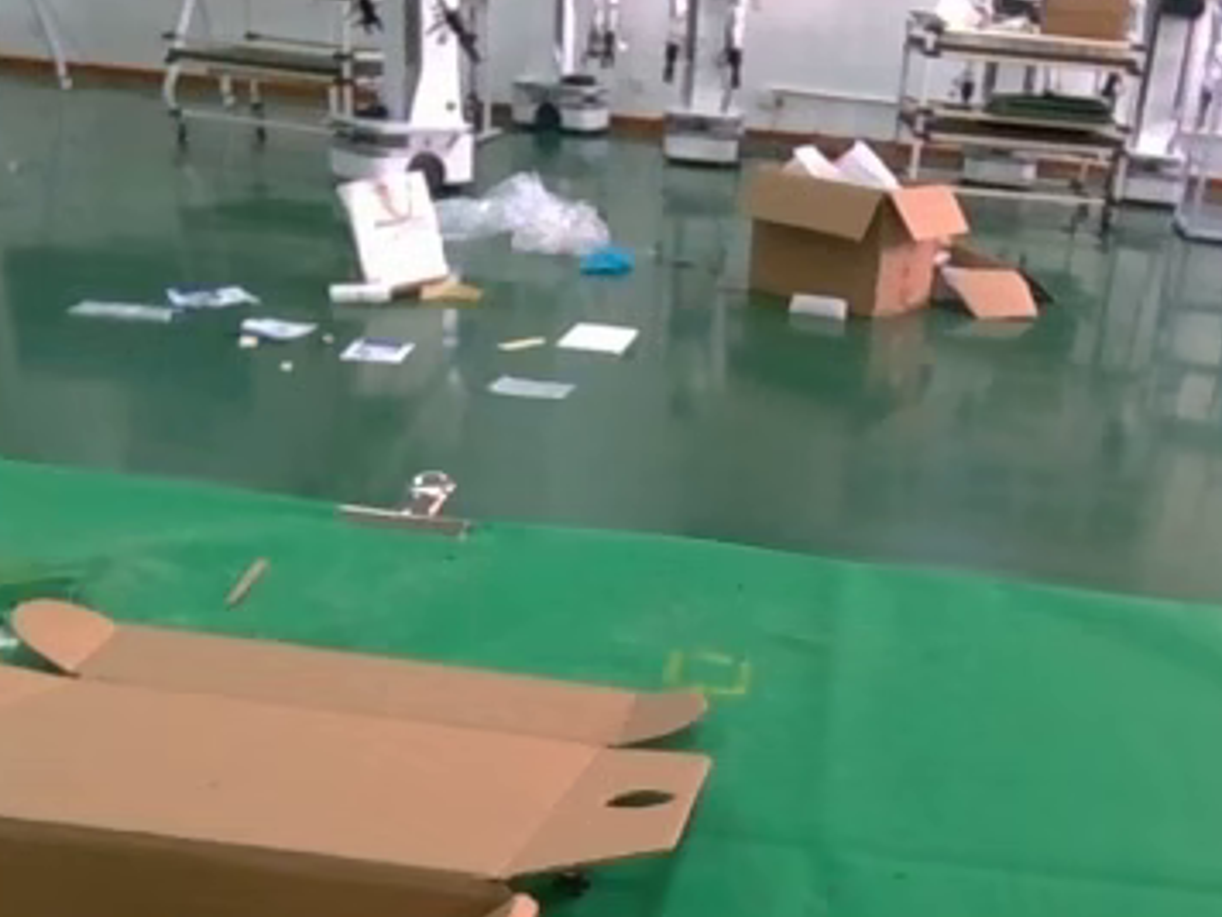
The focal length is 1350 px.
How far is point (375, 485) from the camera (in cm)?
273.3
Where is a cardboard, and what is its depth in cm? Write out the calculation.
Location: (1082, 8)
Edges: (1041, 10), (1131, 10)
Size in pixels = 1131 - 1041 = 90 px
Physical size ≈ 35.7 cm
Distance from the camera = focal length * physical size / size in pixels = 1350 * 35.7 / 90 = 535.5 cm
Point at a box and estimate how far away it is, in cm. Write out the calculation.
Location: (828, 238)
Edges: (754, 234), (935, 255)
Size in pixels = sqrt((935 - 754)^2 + (255 - 234)^2) = 182 px
Physical size ≈ 57.3 cm
Distance from the camera = focal length * physical size / size in pixels = 1350 * 57.3 / 182 = 425.0 cm
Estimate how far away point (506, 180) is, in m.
5.28
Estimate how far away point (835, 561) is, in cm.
74.3
